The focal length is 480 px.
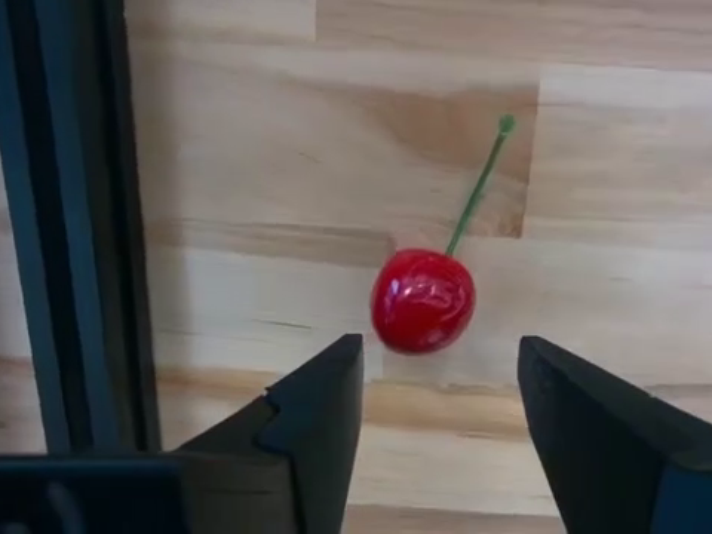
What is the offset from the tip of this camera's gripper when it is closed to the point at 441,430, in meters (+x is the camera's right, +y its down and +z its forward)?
(0.006, 0.029, 0.034)

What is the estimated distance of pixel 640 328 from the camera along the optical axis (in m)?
0.127

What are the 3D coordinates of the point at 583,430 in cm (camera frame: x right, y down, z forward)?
(3.7, 2.6, 7.4)

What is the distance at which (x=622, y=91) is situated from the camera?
0.114m

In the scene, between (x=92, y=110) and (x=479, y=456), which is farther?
(x=479, y=456)

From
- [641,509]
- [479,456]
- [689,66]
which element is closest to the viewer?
[641,509]

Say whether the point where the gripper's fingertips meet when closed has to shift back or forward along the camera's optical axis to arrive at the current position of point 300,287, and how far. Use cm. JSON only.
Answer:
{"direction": "forward", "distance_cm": 2.7}

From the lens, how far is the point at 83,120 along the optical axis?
112mm

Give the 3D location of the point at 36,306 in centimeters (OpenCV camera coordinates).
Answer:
(-7.7, 1.0, 12.3)

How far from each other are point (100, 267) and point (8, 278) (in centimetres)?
4.4

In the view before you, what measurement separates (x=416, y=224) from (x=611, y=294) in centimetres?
5.7

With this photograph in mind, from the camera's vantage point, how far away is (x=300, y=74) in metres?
0.122

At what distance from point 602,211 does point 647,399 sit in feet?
0.213

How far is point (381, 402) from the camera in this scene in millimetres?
142

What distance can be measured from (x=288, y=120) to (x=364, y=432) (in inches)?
3.60

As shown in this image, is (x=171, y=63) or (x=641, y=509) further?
(x=171, y=63)

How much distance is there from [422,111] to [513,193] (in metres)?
0.032

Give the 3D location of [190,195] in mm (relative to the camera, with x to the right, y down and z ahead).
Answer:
(-44, -19, 132)

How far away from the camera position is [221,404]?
0.487 ft

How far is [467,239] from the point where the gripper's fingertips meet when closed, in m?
0.035

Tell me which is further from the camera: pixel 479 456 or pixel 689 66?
pixel 479 456

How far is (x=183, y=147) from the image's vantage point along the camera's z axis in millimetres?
129

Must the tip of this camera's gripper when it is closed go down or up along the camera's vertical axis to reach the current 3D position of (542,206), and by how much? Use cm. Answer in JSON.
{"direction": "up", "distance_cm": 3.6}

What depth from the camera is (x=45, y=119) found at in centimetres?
11.2

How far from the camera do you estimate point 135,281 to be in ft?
0.436

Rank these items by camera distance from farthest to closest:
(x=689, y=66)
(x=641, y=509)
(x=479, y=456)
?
(x=479, y=456) > (x=689, y=66) > (x=641, y=509)

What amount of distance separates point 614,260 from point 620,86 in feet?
0.146
